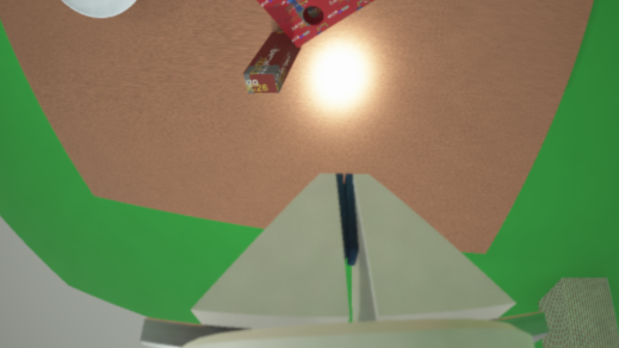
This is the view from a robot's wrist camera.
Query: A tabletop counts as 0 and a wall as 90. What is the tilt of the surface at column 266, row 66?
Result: 90 degrees
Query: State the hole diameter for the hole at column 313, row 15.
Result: 0.022 meters
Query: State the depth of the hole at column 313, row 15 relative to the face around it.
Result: 0.019 meters
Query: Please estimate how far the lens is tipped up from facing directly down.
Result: 48 degrees
